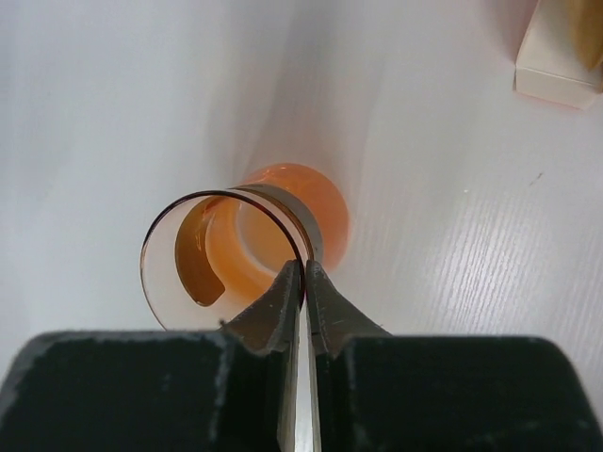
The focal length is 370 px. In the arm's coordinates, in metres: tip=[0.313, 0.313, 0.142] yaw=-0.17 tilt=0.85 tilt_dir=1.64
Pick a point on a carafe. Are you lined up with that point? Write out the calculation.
Carafe: at (254, 235)
Going straight down, the gripper lands at: (344, 236)
Error right in the image ≈ -0.055 m
Error up in the image ≈ 0.003 m
Image right, in the arm's axes = (cos(yaw), sin(yaw)) = (cos(-0.17), sin(-0.17)) = (0.986, -0.169)
Image up, in the arm's axes = (-sin(yaw), cos(yaw)) = (0.169, 0.986)
Move = error right · image right + error up · image up = -0.055 · (0.986, -0.169) + 0.003 · (0.169, 0.986) = (-0.054, 0.012) m
Goal = tip + move = (0.313, 0.313) + (-0.054, 0.012) = (0.259, 0.325) m
Distance to move = √((-0.054)² + 0.012²) = 0.055 m
Lined up (within 0.02 m)? 0.055 ≥ 0.02, so no
